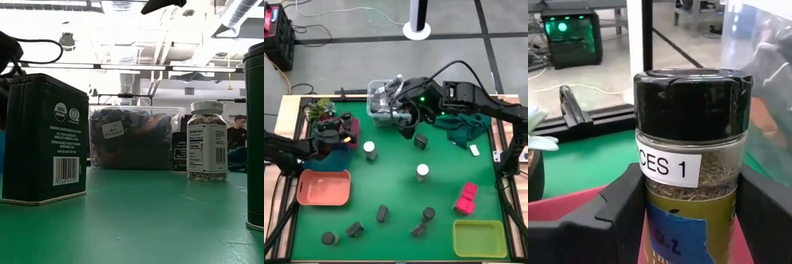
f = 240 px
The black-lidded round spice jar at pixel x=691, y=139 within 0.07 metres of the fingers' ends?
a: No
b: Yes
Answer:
b
